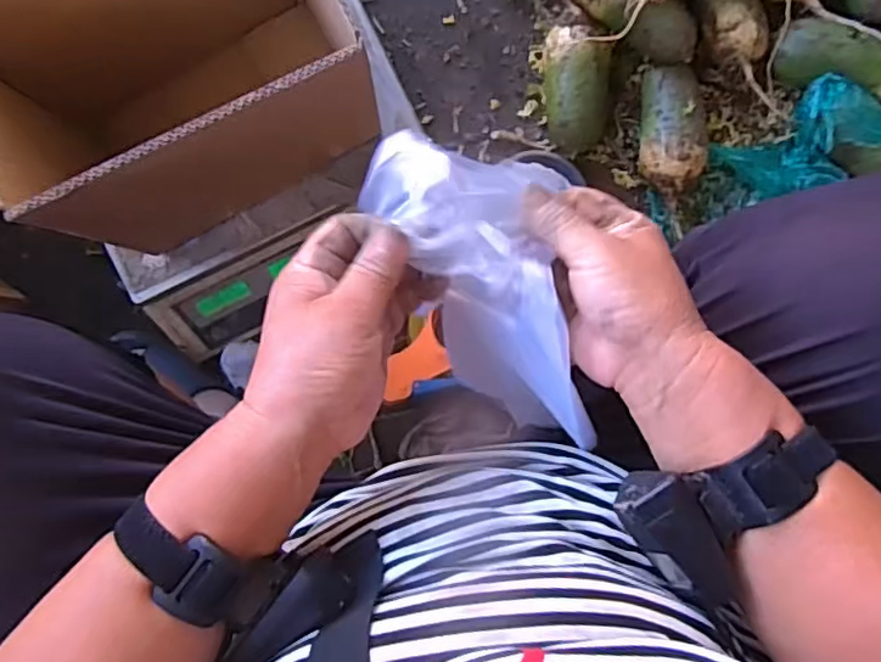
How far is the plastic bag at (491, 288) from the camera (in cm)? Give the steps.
Opposite edges: (387, 137), (591, 448)
True size ≈ 21.5 cm
Size in pixels = √((591 − 387)² + (448 − 137)²) = 372 px
Focal length ≈ 690 px
Distance = focal length × true size ÷ size in pixels = 690 × 21.5 ÷ 372 = 39.9 cm
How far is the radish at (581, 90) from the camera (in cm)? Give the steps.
Opposite edges: (578, 25), (573, 154)
True size ≈ 14.5 cm
Size in pixels = √((578 − 573)² + (154 − 25)²) = 129 px
Distance = focal length × true size ÷ size in pixels = 690 × 14.5 ÷ 129 = 77.6 cm
